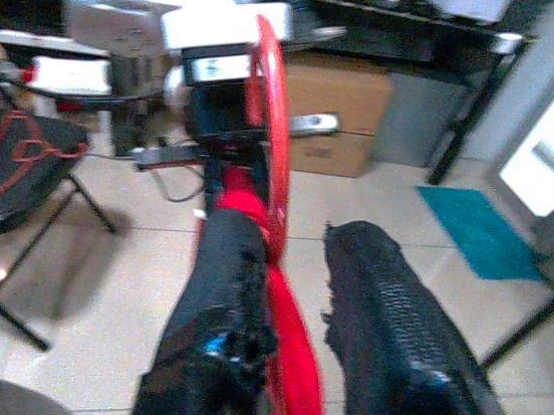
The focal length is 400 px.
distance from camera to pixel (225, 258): 3.1 in
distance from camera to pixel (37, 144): 35.0 in
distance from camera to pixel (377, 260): 3.1 in
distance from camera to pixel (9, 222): 30.2 in
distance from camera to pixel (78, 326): 37.9 in
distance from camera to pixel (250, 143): 7.6 in
